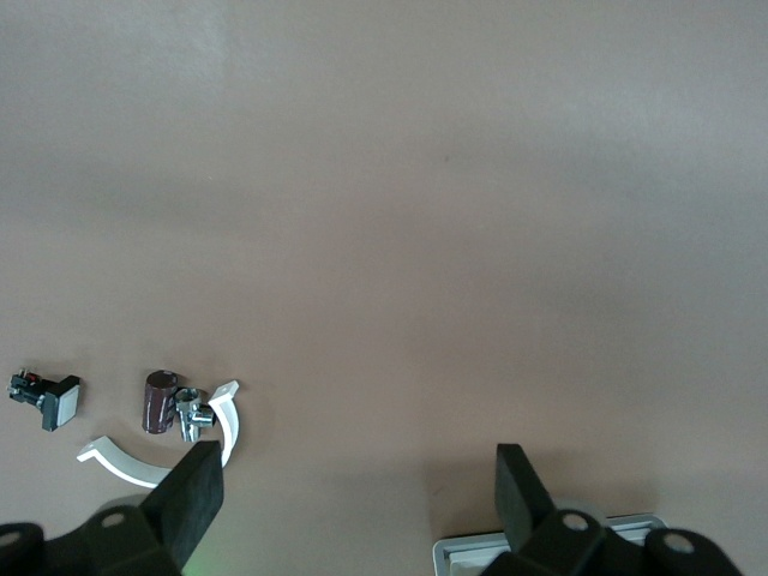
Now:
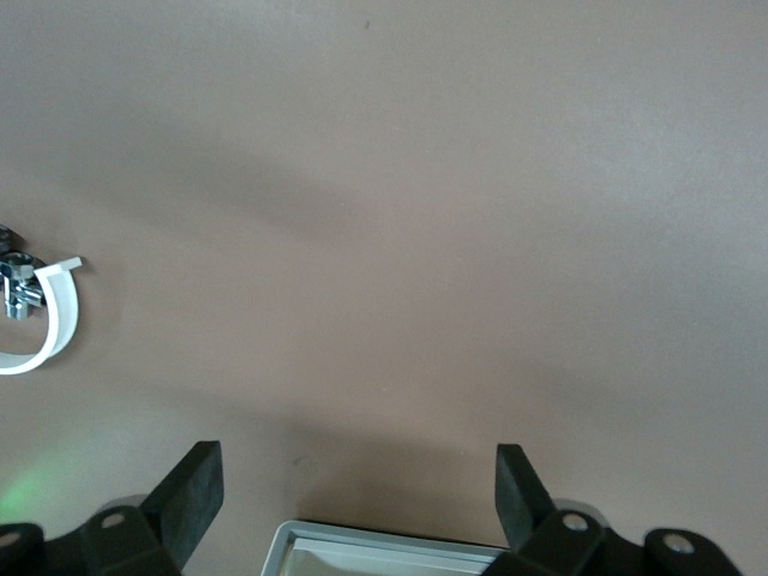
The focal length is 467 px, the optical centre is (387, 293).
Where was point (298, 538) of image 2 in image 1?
[451, 553]
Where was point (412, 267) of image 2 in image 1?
[509, 322]
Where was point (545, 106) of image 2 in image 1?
[592, 184]
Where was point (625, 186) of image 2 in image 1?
[663, 226]
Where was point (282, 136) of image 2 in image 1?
[391, 251]
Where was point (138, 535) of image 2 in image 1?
on the gripper
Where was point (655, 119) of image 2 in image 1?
[677, 174]
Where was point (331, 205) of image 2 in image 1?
[438, 293]
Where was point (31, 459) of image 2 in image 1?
[211, 547]
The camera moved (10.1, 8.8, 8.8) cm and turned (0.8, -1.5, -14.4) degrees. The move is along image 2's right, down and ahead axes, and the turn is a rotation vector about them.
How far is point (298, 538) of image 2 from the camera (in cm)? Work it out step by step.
Match in image 1: (451, 553)
Lens distortion: small
Corrected for the turn = (451, 553) rotated by (-0.8, 1.5, 14.4) degrees = (396, 572)
Disparity in x = 396 - 298 = 98 px
Pixels from centre = 396 - 387 = 9 px
Depth = (focal length * move right - pixels from centre * move ahead) / disparity = (467 * 10.1 - 9 * 8.8) / 98 = (4716.7 - 79.2) / 98 = 4637.5 / 98 = 47.3 cm
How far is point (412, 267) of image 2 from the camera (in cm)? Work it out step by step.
Match in image 1: (509, 322)
Lens distortion: small
Corrected for the turn = (509, 322) rotated by (-0.8, 1.5, 14.4) degrees = (510, 360)
Disparity in x = 510 - 412 = 98 px
Pixels from centre = 510 - 387 = 123 px
Depth = (focal length * move right - pixels from centre * move ahead) / disparity = (467 * 10.1 - 123 * 8.8) / 98 = (4716.7 - 1082.4) / 98 = 3634.3 / 98 = 37.1 cm
